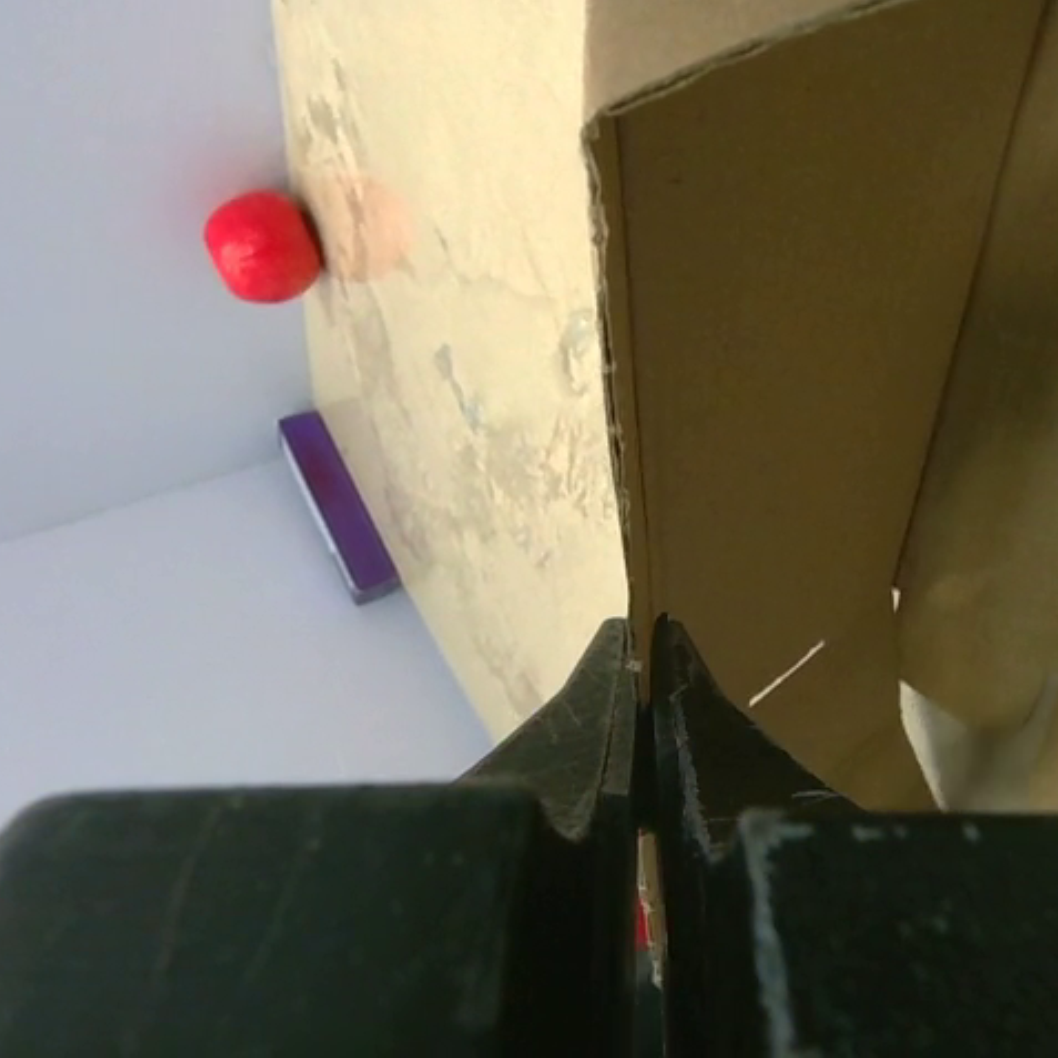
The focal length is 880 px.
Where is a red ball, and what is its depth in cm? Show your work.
Pixel: (262, 242)
Opposite edges: (218, 267), (310, 227)
Apparent size = sqrt((310 - 218)**2 + (267 - 227)**2) = 100 px
True size ~ 6.8 cm
Distance from the camera = focal length * true size / apparent size = 880 * 6.8 / 100 = 59.8 cm
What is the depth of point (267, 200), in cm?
60.6
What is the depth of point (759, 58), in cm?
11.2
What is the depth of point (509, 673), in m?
0.639
